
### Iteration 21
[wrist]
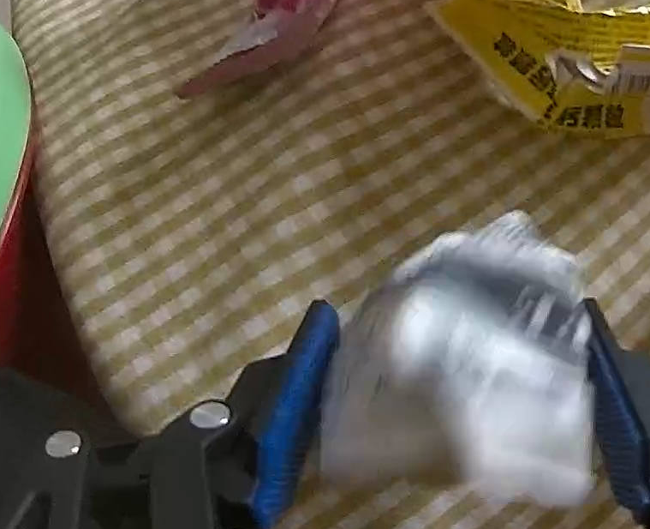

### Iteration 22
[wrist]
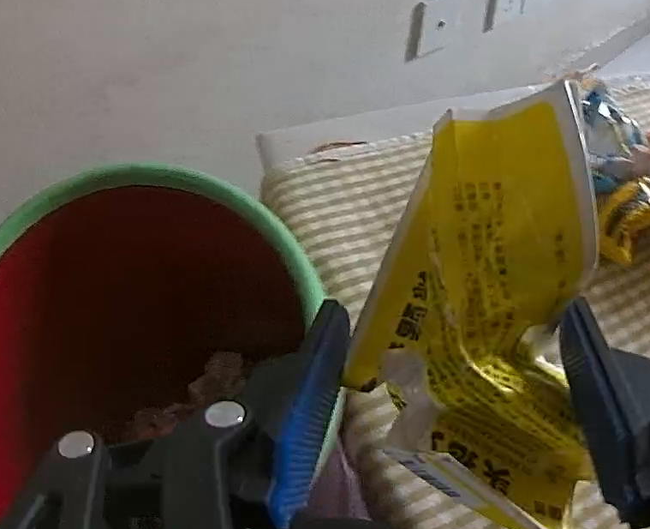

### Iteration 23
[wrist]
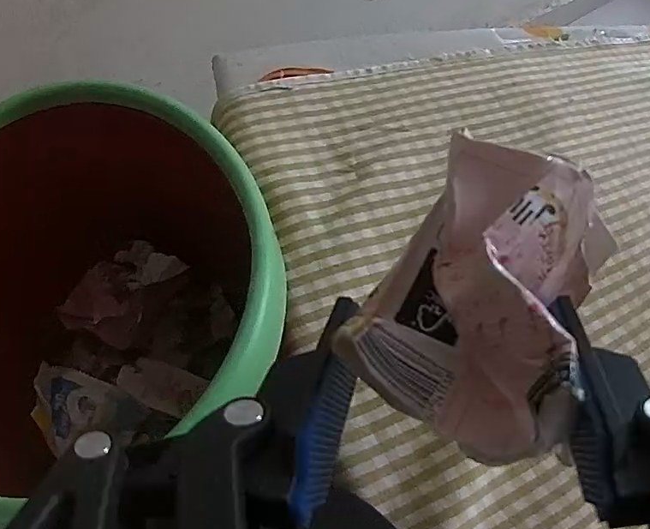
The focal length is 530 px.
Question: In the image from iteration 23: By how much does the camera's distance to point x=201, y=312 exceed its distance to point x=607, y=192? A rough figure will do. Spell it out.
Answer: Five centimetres

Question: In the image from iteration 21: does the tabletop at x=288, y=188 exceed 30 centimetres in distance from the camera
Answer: No

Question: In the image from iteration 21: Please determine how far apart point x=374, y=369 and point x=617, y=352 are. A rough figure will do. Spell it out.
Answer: Five centimetres

